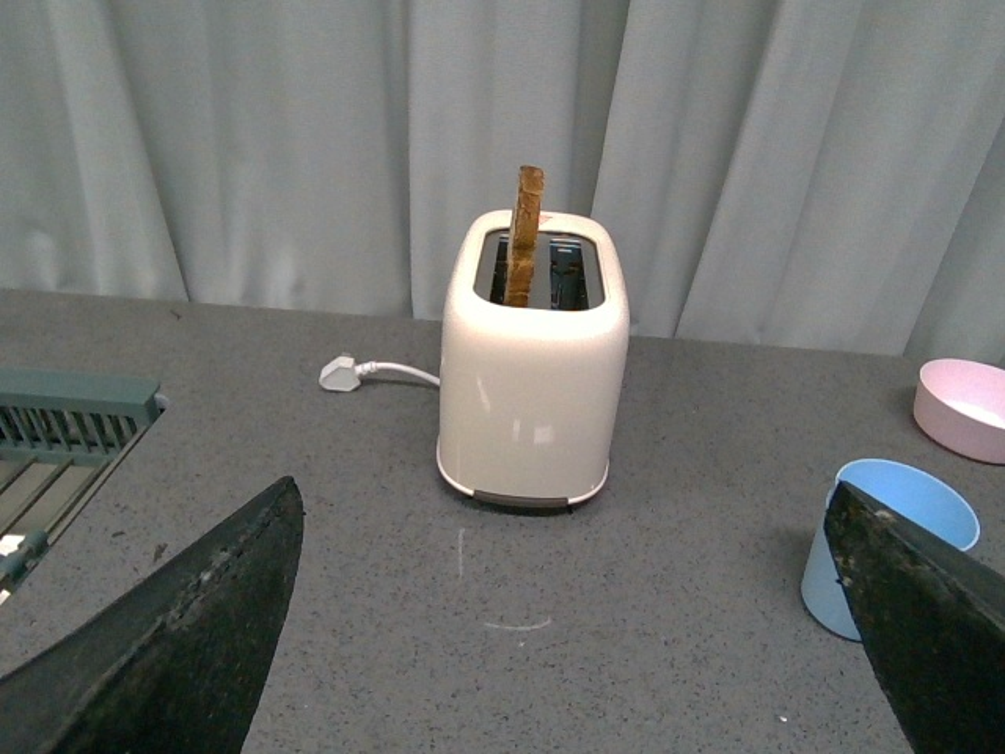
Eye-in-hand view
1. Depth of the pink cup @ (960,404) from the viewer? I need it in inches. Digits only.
24.9
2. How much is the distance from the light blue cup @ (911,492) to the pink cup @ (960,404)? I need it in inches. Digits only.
12.2
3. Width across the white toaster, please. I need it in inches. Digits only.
4.9
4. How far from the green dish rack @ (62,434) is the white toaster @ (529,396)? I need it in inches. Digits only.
19.0
